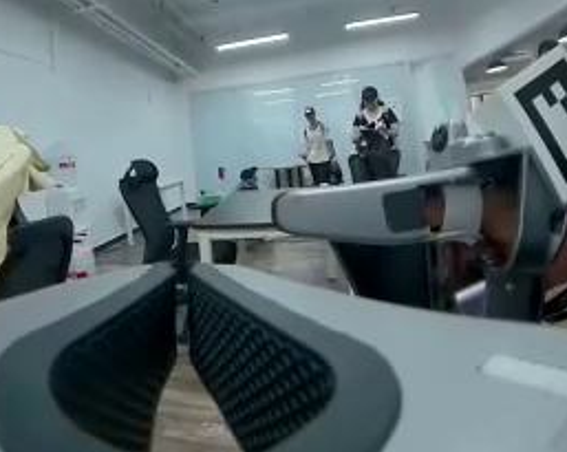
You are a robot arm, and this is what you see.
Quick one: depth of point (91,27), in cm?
Roughly 317.0 cm from the viewpoint.
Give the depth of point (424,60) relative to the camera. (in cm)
The camera is 573.7 cm from point (424,60).
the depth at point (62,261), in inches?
Around 25.1 in.
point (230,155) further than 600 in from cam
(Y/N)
N.
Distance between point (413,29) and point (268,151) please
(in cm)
About 359.0 cm, straight-line.
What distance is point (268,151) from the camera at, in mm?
6214 mm, roughly.
